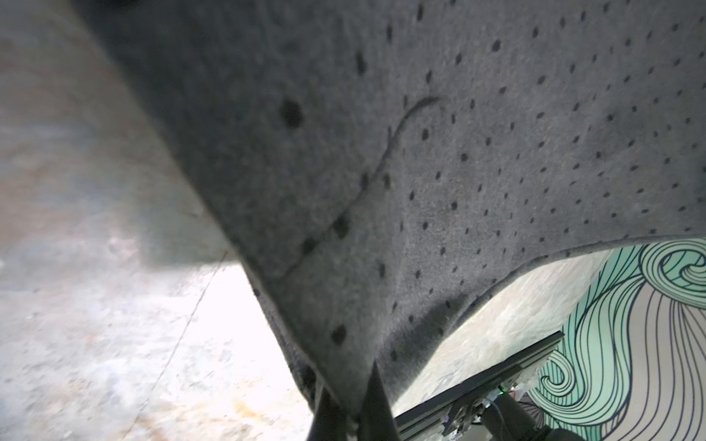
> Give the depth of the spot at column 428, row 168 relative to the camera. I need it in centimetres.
12 cm
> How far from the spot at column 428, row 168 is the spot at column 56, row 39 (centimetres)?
12 cm
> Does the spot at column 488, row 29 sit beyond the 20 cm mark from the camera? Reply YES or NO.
NO
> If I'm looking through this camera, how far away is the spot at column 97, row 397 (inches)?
4 in
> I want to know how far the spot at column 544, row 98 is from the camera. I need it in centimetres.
14 cm
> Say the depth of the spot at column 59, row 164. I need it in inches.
3 in
